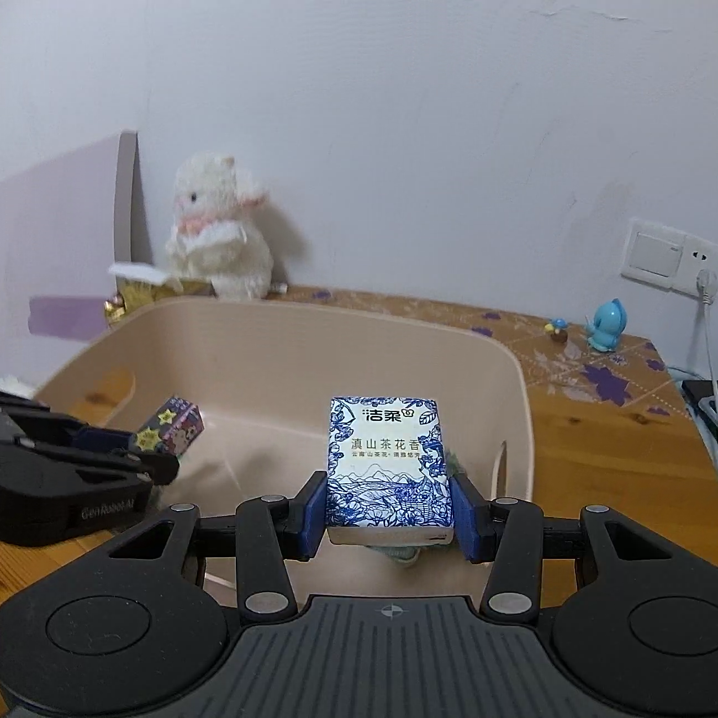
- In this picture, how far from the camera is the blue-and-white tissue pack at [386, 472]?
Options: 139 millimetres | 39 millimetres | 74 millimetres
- 139 millimetres
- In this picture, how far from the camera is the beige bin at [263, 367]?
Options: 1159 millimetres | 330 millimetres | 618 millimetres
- 330 millimetres
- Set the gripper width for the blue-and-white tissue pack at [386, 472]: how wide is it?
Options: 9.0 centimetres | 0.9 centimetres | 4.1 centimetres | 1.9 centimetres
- 4.1 centimetres
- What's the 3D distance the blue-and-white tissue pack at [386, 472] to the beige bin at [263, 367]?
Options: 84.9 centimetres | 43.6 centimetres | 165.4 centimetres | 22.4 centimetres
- 22.4 centimetres
